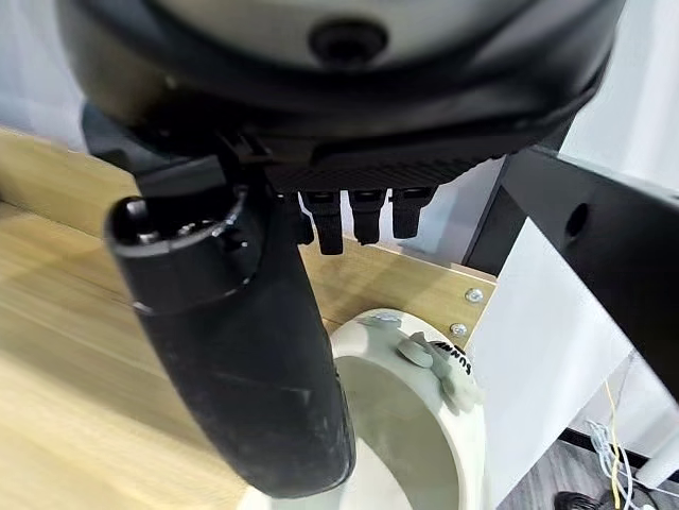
Does the spot at (596, 240) sit beyond the 18 centimetres mark from the camera? (yes/no)
no
Of the spot at (210, 398) and the spot at (142, 23), which sits deeper in the scene?
spot at (210, 398)
Range to the spot at (270, 454), in centimetres?
8.5
How far is the spot at (397, 143) from where the picture was taken, in centimetres?
5.5
